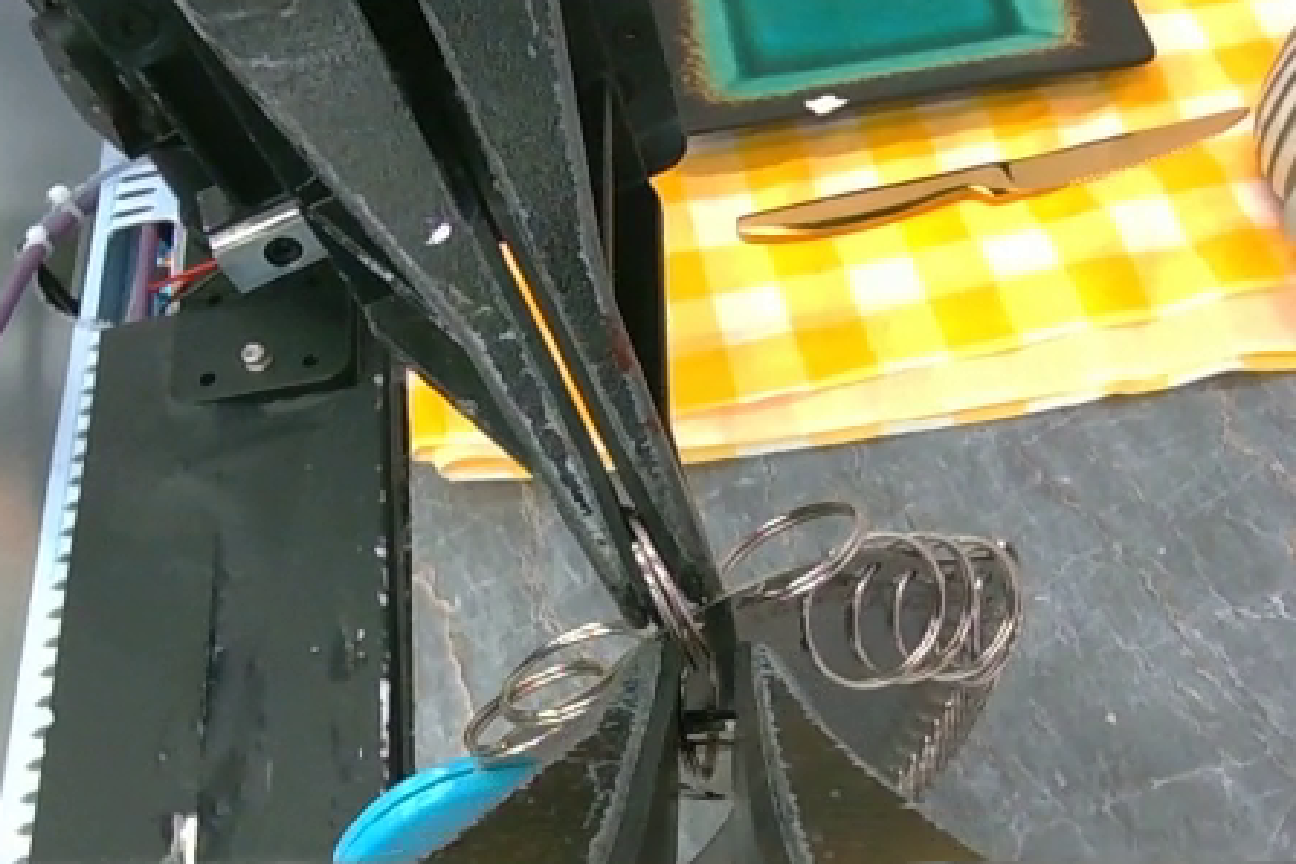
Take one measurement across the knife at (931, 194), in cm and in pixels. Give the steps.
Actual span ≈ 20.1 cm
Edges: (740, 236), (1222, 132)
Span in the image = √((1222 − 740)² + (236 − 132)²) = 493 px
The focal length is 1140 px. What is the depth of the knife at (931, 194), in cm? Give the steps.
Depth = focal length × actual span / span in the image = 1140 × 20.1 / 493 = 46.5 cm
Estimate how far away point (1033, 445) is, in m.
0.40
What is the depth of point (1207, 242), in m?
0.43
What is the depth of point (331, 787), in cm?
35.7
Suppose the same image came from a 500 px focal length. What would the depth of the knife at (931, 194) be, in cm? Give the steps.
Depth = focal length × actual span / span in the image = 500 × 20.1 / 493 = 20.4 cm
